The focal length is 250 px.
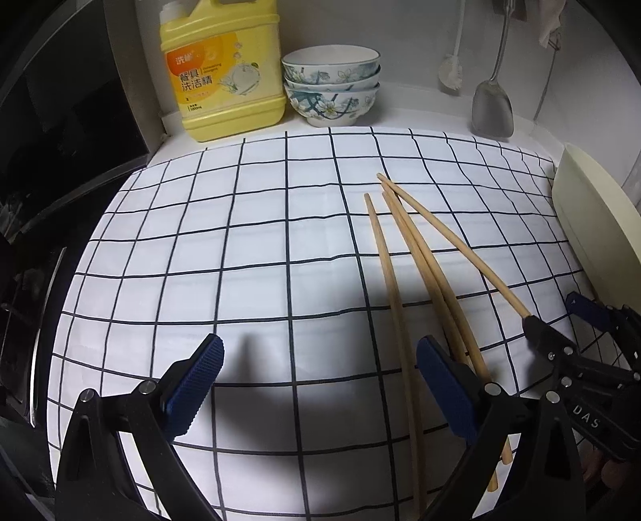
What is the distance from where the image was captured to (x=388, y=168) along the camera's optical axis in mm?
220

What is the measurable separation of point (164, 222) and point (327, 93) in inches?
8.26

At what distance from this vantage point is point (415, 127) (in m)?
0.29

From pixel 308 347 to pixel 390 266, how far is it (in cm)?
7.5

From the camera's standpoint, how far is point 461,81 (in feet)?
0.90

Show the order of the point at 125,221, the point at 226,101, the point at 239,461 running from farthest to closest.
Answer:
the point at 226,101 > the point at 125,221 > the point at 239,461

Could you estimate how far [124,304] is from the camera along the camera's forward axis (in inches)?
5.63

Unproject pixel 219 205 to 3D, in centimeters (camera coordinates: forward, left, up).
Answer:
(19.6, 8.8, 5.4)

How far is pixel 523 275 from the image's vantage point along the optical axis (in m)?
0.15

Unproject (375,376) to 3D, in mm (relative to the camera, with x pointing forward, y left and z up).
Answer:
(122, -30, -59)

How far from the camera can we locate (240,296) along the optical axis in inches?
5.93

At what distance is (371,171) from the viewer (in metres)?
0.22

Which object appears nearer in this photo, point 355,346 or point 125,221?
point 355,346

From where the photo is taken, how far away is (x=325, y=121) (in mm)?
256

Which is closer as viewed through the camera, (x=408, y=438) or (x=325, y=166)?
(x=408, y=438)

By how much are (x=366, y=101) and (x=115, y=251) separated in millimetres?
307

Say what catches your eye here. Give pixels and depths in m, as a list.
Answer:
- checked cloth (257,249): 0.171 m

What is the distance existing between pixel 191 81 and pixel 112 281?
231mm
